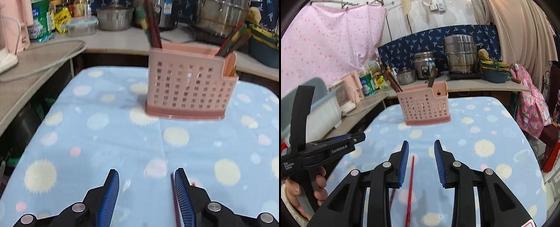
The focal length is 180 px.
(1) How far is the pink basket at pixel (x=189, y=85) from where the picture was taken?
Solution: 32.9 centimeters.
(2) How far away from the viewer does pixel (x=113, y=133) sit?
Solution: 33.4 centimeters.
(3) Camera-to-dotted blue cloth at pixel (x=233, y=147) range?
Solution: 31.4 centimeters.
